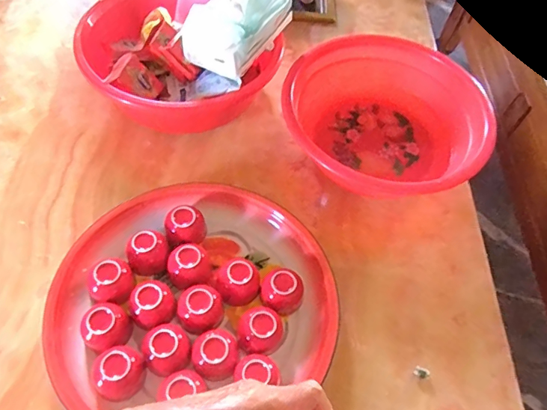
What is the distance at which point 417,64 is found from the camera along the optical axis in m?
0.741

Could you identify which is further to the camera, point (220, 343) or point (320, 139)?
point (320, 139)

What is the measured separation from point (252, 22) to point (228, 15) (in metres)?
0.034

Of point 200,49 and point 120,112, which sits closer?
point 200,49

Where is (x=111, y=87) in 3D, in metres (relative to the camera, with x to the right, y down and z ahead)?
(-0.222, -0.160, 0.624)

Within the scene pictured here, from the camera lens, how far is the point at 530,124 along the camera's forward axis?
4.158ft

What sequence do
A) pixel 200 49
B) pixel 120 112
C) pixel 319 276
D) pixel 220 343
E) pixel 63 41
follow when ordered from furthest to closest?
pixel 63 41 → pixel 120 112 → pixel 200 49 → pixel 319 276 → pixel 220 343

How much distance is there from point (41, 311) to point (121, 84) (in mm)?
320

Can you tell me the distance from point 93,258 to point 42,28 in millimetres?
509

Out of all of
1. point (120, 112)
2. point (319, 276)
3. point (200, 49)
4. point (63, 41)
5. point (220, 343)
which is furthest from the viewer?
point (63, 41)

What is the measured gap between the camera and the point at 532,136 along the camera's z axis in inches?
49.52

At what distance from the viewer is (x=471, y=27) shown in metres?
1.635

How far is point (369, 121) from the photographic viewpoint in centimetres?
75.5

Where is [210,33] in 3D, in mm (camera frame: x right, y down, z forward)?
(-87, -237, 630)

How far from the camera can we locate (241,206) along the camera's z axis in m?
0.644

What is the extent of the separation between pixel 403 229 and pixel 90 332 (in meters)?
0.440

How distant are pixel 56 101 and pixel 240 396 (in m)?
0.639

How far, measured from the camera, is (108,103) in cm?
73.8

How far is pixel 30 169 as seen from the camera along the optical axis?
0.668 m

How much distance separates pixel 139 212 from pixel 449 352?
0.435 m

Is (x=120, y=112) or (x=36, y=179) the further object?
(x=120, y=112)

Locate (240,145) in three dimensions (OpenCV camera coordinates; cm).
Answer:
(-5.2, -9.4, 72.1)

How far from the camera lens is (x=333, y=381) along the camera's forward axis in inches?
20.99
